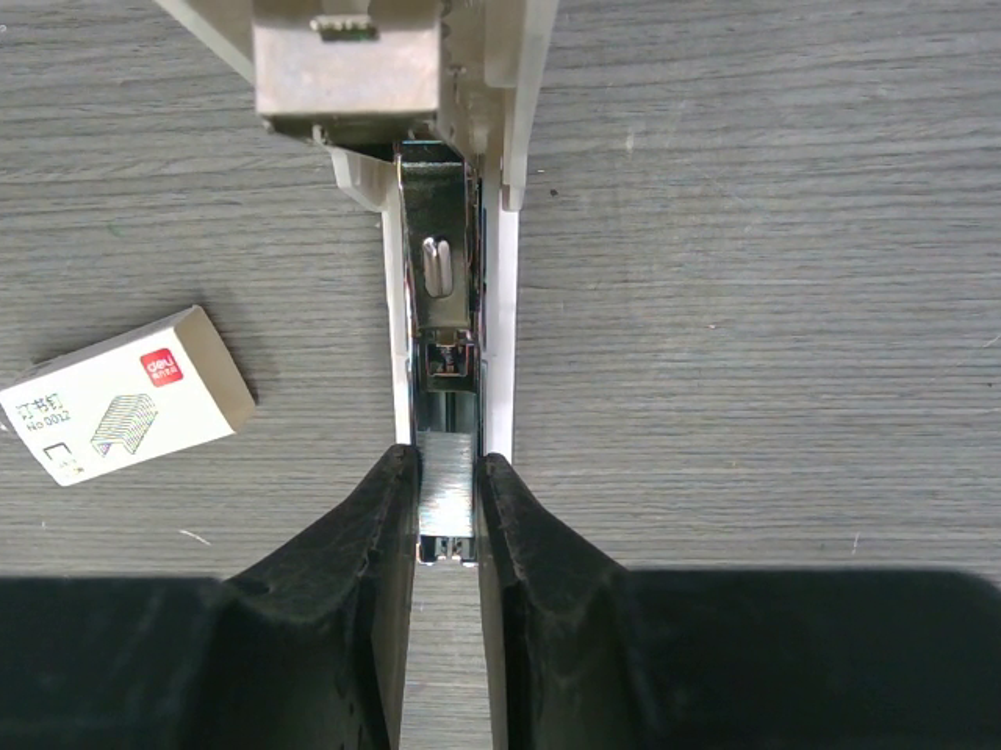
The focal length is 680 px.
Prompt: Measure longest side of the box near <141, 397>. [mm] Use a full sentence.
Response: The overall length of the box near <141, 397> works out to 57 mm.

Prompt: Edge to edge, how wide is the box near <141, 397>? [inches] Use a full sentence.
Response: In reality, the box near <141, 397> is 1.2 in wide.

